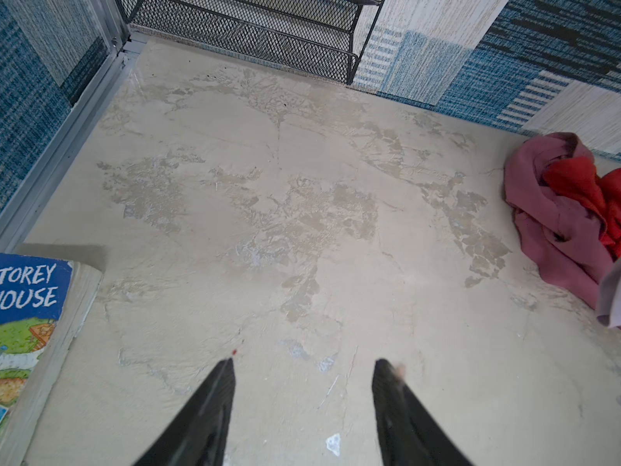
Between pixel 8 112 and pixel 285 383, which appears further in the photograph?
pixel 8 112

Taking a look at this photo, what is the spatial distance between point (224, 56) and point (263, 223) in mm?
331

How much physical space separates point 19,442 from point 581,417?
0.61 meters

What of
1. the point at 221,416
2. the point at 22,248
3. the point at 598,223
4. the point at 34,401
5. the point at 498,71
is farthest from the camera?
the point at 498,71

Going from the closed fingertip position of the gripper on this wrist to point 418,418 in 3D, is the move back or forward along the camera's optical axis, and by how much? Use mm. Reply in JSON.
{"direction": "back", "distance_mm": 28}

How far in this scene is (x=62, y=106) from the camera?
398 mm

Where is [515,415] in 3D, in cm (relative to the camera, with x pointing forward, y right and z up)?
(33.3, 25.1, -20.9)

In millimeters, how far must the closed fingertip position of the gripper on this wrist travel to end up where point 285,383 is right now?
223

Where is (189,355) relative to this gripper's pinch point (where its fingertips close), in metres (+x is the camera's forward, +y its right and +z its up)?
(0.185, -0.127, -0.074)

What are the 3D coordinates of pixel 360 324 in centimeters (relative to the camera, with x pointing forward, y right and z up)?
(33.4, 6.2, -10.7)

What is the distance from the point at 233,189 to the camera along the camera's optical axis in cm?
37.0

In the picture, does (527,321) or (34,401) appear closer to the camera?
(34,401)

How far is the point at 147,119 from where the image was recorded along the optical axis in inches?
15.14

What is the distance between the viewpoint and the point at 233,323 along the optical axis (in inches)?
11.89

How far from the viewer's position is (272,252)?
1.134 feet

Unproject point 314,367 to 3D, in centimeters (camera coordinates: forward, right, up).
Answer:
(30.3, 0.4, -14.4)

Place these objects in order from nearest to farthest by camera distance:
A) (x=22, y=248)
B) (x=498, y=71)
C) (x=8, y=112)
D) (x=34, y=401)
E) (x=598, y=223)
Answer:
(x=34, y=401), (x=22, y=248), (x=8, y=112), (x=598, y=223), (x=498, y=71)

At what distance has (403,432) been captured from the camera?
0.227ft

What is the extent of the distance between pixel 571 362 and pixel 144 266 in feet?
1.91

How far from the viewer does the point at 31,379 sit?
217 millimetres

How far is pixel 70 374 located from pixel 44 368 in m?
0.03

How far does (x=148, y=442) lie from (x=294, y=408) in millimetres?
139

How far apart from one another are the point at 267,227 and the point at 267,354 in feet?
0.49

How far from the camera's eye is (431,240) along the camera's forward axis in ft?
1.34

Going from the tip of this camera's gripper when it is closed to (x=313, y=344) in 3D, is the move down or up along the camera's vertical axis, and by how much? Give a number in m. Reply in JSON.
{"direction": "down", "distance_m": 0.075}

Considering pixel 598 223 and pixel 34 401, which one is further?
pixel 598 223

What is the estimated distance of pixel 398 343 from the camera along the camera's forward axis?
0.34 meters
